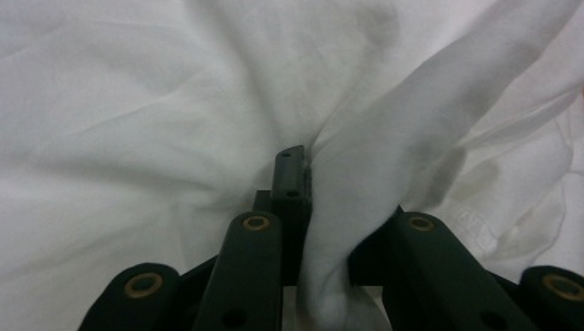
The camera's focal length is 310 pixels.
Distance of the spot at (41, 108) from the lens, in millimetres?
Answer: 143 mm
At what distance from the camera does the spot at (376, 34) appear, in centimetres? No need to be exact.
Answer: 16 cm
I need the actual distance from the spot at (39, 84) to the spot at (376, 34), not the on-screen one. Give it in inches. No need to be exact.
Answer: 6 in
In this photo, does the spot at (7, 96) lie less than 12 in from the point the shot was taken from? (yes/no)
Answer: Yes
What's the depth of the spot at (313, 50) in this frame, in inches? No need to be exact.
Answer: 6 in
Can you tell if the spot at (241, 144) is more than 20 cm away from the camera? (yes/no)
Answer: No
